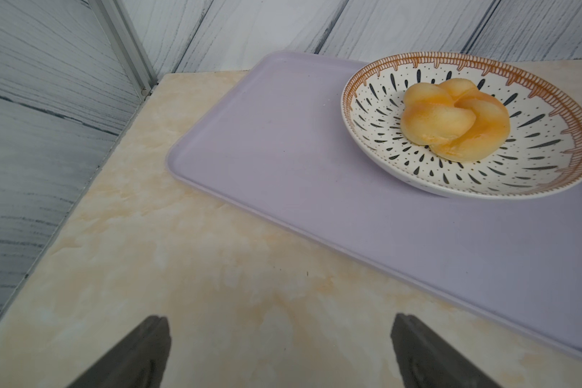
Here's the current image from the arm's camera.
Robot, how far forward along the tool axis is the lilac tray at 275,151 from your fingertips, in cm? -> 17.3 centimeters
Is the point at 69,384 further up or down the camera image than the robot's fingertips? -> down
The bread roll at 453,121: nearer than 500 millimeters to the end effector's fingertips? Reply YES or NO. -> YES
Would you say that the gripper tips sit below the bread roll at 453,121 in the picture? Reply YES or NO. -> YES
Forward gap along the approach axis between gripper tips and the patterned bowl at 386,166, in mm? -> 115 millimeters
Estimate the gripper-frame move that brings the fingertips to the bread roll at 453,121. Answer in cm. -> 15.5 centimeters right / 3.9 centimeters up / 14.4 centimeters forward
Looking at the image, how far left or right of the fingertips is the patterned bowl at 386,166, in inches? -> 3.6 inches right
